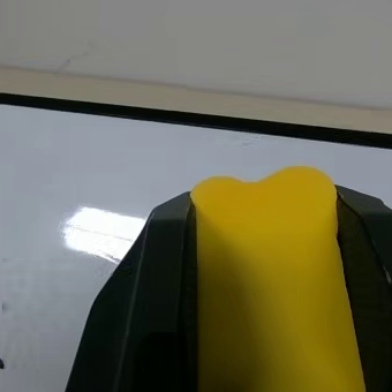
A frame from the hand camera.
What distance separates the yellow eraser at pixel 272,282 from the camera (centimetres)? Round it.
roughly 8 cm
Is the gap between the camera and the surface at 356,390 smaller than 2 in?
no
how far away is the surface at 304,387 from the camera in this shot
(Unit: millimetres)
roughly 77 mm
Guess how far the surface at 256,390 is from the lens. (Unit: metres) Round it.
roughly 0.08 m
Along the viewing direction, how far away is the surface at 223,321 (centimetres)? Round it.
roughly 8 cm
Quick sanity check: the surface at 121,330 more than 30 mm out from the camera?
yes
